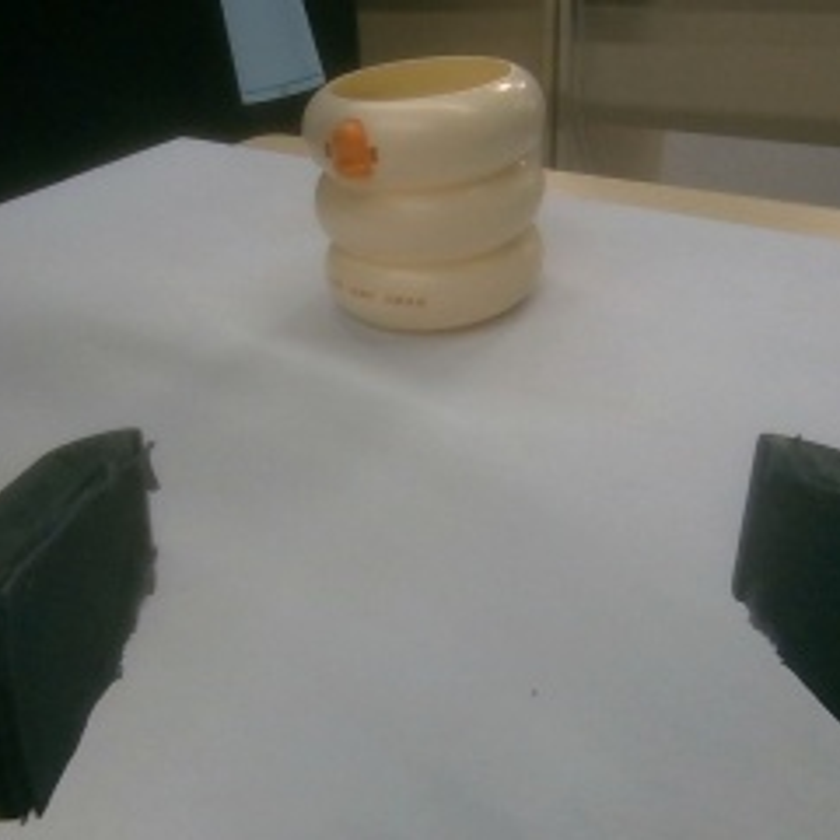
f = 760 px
The real width of the cup is roughly 95 mm.
